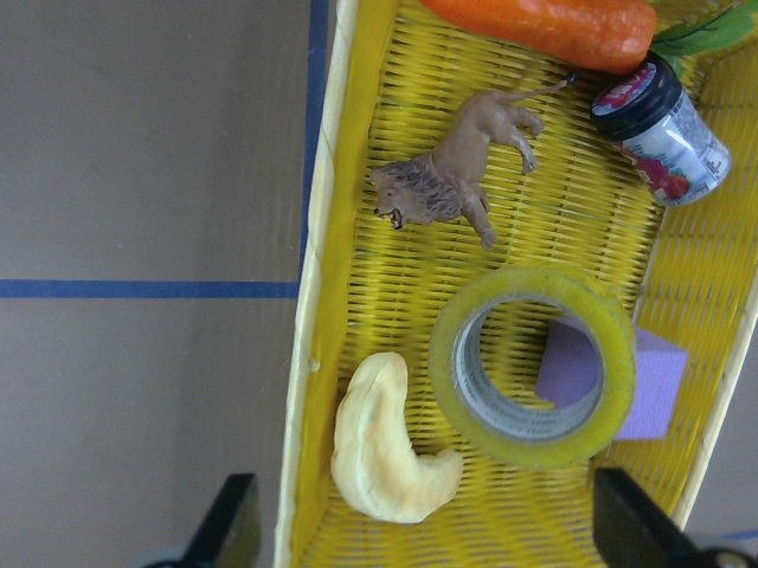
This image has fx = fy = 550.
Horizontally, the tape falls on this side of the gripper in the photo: right
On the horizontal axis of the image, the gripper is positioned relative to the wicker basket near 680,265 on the left.
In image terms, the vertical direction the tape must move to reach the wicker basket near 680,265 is up.
